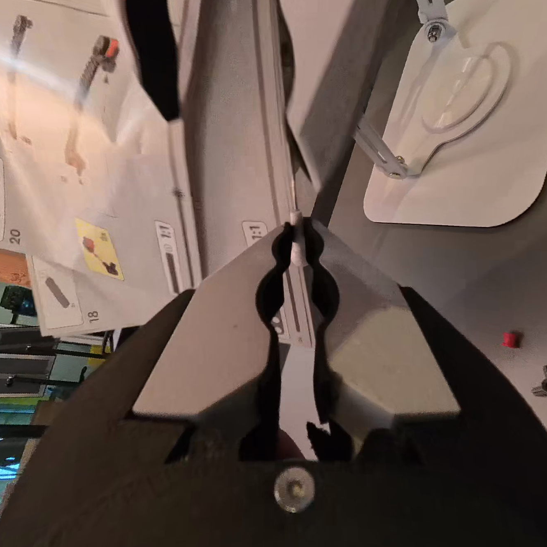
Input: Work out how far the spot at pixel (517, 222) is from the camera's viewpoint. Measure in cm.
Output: approx. 20.6 centimeters
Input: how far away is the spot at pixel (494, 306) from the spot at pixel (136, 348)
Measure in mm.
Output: approx. 219 millimeters
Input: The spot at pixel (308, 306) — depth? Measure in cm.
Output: approx. 16.4 centimeters
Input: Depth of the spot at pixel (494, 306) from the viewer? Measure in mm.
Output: approx. 208 millimeters
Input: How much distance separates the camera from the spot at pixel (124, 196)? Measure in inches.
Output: approx. 7.2 inches
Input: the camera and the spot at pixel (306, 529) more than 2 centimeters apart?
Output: yes
